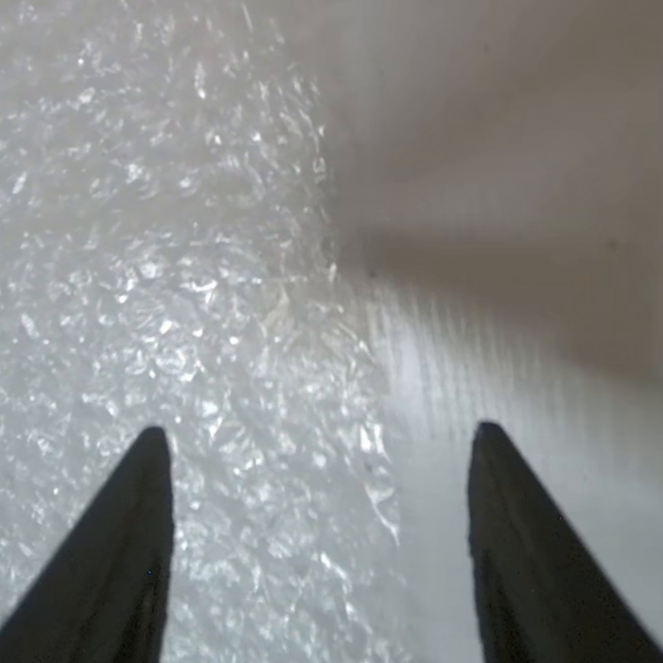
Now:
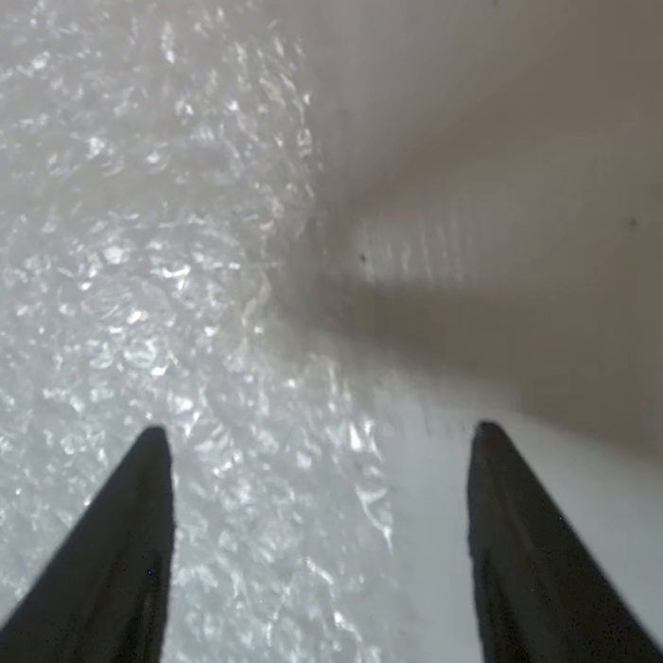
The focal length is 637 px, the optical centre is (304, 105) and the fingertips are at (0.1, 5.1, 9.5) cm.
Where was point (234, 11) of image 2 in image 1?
[257, 54]
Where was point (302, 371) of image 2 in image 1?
[317, 377]
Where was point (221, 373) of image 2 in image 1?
[244, 379]
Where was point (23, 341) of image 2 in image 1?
[64, 350]
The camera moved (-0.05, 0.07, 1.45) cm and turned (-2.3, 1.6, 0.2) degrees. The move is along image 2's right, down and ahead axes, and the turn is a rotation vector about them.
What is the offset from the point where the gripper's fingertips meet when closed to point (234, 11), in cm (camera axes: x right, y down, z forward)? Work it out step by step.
Match in image 1: (257, 54)
Lens distortion: small, but non-square pixels can throw off triangulation
Depth ≈ 11.0 cm
Right of the camera = (x − centre x) × depth / focal length = (234 − 304) × 11.0 / 637 = -1.2 cm
Down from the camera = (y − centre y) × depth / focal length = (11 − 105) × 11.0 / 637 = -1.6 cm
From the fingertips = (right, down, depth) − fingertips = (-1.2, -1.6, 11.0) − (0.1, 5.1, 9.5) = (-1.3, -6.7, 1.5) cm
Is that point where the fingertips would close? no
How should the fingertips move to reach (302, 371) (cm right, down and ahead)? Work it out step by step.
Match in image 1: (317, 377)
Lens distortion: small
Without the rotation = (317, 377) rotated by (2.3, -1.6, -0.2) degrees = (300, 347)
Shift in y = 347 − 371 = -24 px
Pixels from centre = 347 − 105 = 242 px
Depth = (focal length × move down − pixels from centre × move ahead) / shift = (637 × 0.07 − 242 × 1.45) / (-24) = (44.59 − 350.9) / (-24) = -306.31 / (-24) = 12.8 cm
Right of the camera ≈ 0.0 cm
Down from the camera ≈ 5.0 cm
From the fingertips = (right, down, depth) − fingertips = (0.0, 5.0, 12.8) − (0.1, 5.1, 9.5) = (-0.1, -0.1, 3.3) cm
Is that point where the fingertips would close? no
